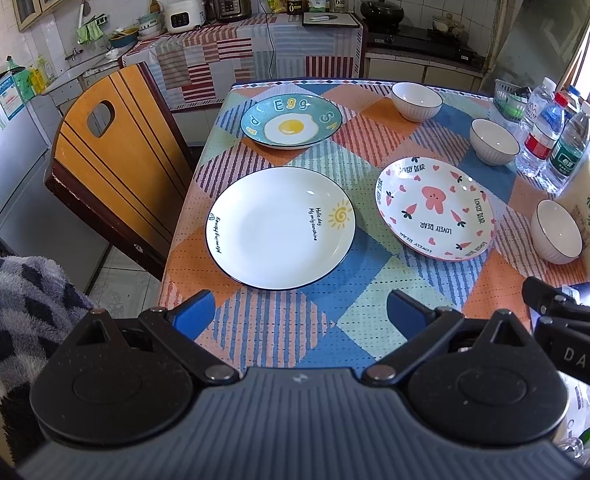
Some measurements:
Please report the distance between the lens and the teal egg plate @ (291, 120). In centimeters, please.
54.9 centimeters
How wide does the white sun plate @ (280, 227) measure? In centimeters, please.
20.3 centimeters
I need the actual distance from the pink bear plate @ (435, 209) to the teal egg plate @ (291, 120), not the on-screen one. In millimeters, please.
339 millimeters
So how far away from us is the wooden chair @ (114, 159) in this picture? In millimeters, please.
424 millimeters
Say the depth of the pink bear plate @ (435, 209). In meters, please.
0.398 meters
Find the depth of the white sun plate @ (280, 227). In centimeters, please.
39.1 centimeters
